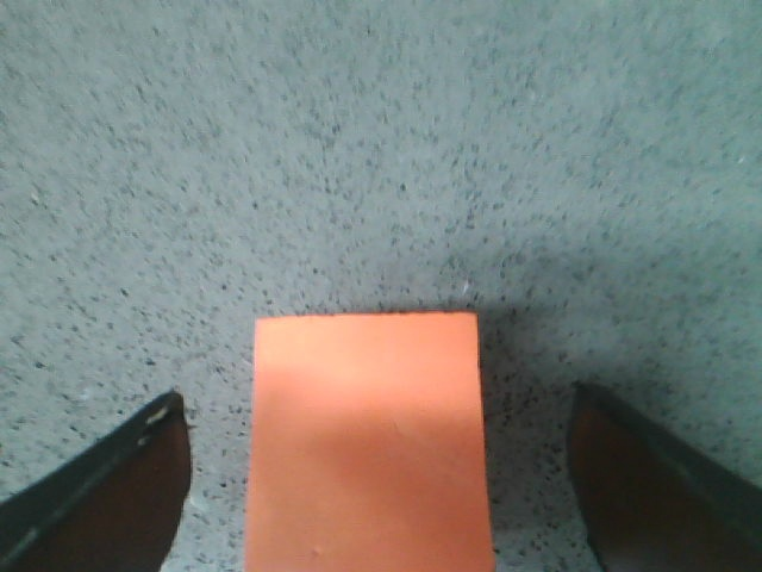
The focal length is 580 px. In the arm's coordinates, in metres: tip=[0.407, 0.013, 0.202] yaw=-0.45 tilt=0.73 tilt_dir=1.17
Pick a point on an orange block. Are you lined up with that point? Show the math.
Orange block: pixel (369, 479)
Spot straight below the gripper: (397, 447)
Error right in the picture ≈ -0.007 m
Error up in the picture ≈ -0.008 m
Picture right, in the arm's axes = (cos(yaw), sin(yaw)) = (cos(-0.45), sin(-0.45)) = (0.900, -0.435)
Picture up, in the arm's axes = (-sin(yaw), cos(yaw)) = (0.435, 0.900)
Move = error right · picture right + error up · picture up = -0.007 · (0.900, -0.435) + (-0.008) · (0.435, 0.900) = (-0.010, -0.004) m
New position = tip + move = (0.407, 0.013) + (-0.010, -0.004) = (0.397, 0.009) m
Length of the move = √((-0.010)² + (-0.004)²) = 0.011 m
Lined up (within 0.02 m)? 0.011 < 0.02, so yes
